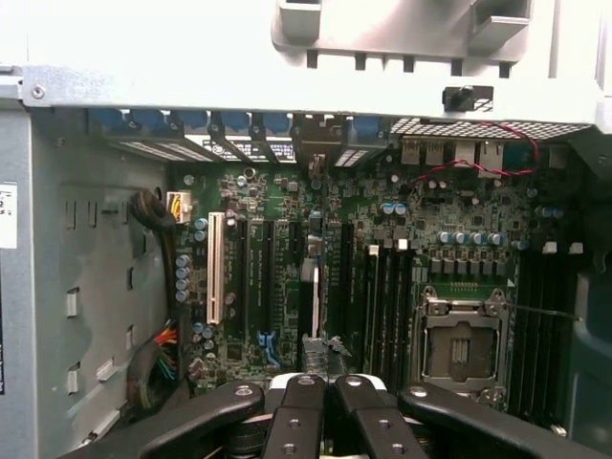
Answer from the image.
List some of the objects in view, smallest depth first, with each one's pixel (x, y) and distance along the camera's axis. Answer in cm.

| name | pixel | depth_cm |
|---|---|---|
| black cable bundle | [146, 208] | 23.5 |
| white expansion slot | [215, 280] | 28.8 |
| black memory slot | [371, 261] | 28.8 |
| blue capacitor | [387, 208] | 29.0 |
| blue capacitor | [200, 224] | 29.2 |
| black memory slot | [243, 265] | 29.4 |
| black memory slot | [295, 242] | 29.4 |
| blue capacitor | [520, 245] | 29.5 |
| green motherboard | [409, 267] | 29.7 |
| black memory slot | [527, 259] | 29.8 |
| black memory slot | [268, 273] | 29.9 |
| black memory slot | [379, 326] | 29.9 |
| black memory slot | [342, 304] | 30.0 |
| black memory slot | [388, 337] | 30.0 |
| black memory slot | [534, 318] | 30.1 |
| black memory slot | [400, 361] | 30.2 |

